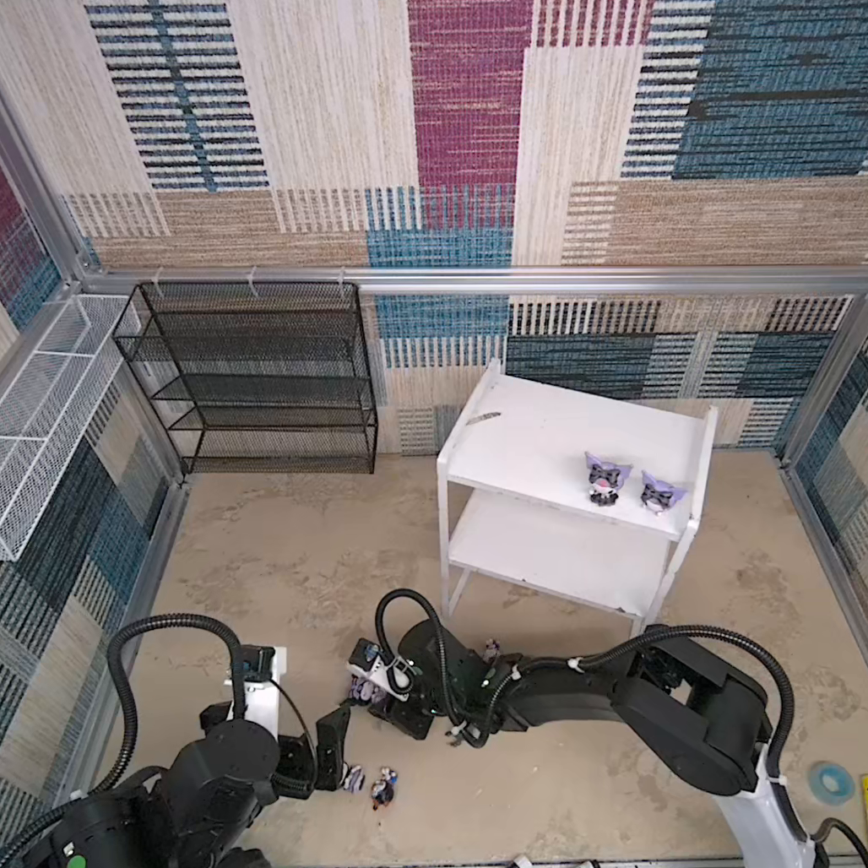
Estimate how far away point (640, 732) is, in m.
0.542
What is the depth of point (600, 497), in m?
0.707
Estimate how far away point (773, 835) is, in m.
0.590
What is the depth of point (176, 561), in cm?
110.1
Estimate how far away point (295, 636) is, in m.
0.999
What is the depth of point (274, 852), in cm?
80.7
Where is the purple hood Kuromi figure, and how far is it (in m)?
(656, 496), 0.680 m
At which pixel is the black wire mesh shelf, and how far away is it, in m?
(247, 387), 1.140 m
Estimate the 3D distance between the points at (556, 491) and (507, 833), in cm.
44.5
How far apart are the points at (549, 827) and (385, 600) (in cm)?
36.0
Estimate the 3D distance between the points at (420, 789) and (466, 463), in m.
0.433
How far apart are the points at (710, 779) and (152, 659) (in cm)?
80.9
